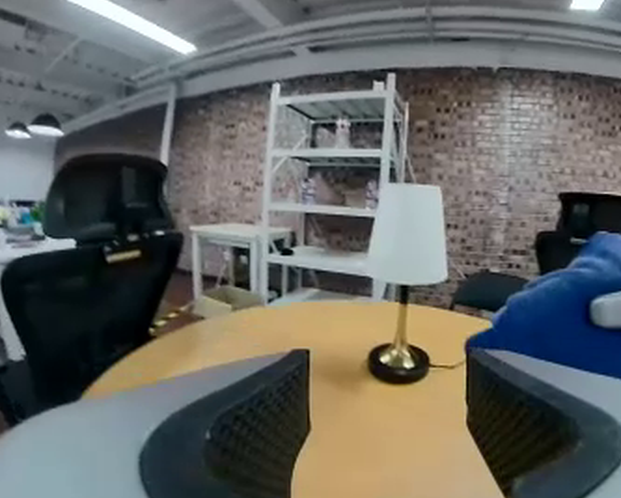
The depth of the spot at 579,364 is 0.13 metres.
Out of the spot at 209,202 and the spot at 310,183, the one further from the camera is the spot at 209,202.
From the viewpoint of this photo, the spot at 286,168 is 2.70 metres away.
